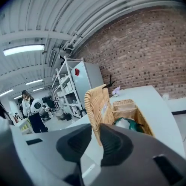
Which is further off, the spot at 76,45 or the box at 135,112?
The spot at 76,45
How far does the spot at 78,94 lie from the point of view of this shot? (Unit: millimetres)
1454 millimetres
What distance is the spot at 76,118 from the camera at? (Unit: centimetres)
205.0 centimetres
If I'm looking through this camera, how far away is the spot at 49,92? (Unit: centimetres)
494.1 centimetres
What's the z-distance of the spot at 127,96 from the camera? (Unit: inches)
25.1 inches
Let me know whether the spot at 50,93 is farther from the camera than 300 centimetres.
Yep
